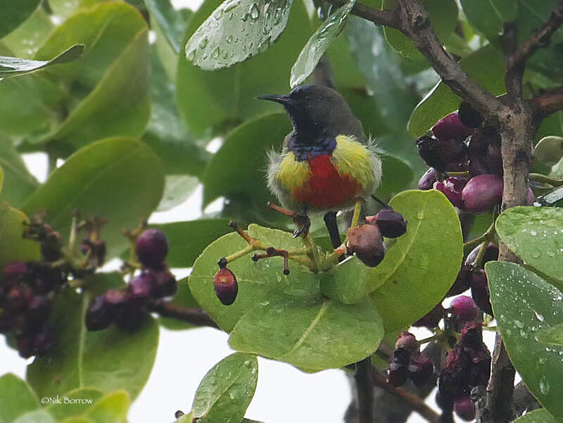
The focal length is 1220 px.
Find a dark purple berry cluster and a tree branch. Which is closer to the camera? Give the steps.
Dark purple berry cluster: pixel (466, 158), depth ≈ 45.9 cm
Tree branch: pixel (181, 313), depth ≈ 59.3 cm
Comparison: 45.9 < 59.3
Closer to the camera: dark purple berry cluster
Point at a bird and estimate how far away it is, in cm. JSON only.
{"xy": [321, 156], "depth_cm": 55.1}
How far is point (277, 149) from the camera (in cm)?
57.2
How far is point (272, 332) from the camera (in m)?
0.404
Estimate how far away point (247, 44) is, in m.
0.431
